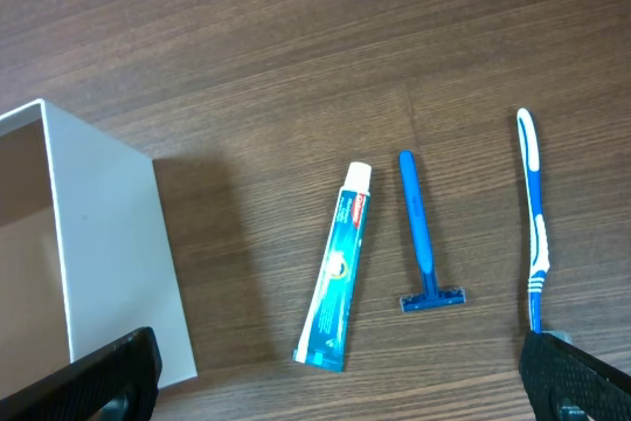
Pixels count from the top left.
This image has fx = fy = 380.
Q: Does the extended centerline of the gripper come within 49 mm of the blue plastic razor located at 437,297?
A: no
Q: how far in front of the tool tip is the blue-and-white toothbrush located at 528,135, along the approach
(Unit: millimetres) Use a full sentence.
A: Ignoring sideways offset, the blue-and-white toothbrush located at 528,135 is ahead of the fingertips along the gripper's pointing direction by 191 mm.
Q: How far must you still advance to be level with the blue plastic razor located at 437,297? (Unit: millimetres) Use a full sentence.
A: Along where the gripper points, the separation between its tips and the blue plastic razor located at 437,297 is 130 mm.
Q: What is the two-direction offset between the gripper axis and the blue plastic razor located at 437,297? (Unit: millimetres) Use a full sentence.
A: The alignment correction needed for the blue plastic razor located at 437,297 in the gripper's own frame is 57 mm right and 84 mm down.
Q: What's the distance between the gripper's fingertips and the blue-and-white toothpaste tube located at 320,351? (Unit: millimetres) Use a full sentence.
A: From the end effector fingertips to the blue-and-white toothpaste tube located at 320,351 it is 174 mm.
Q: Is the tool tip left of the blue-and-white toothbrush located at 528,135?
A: yes
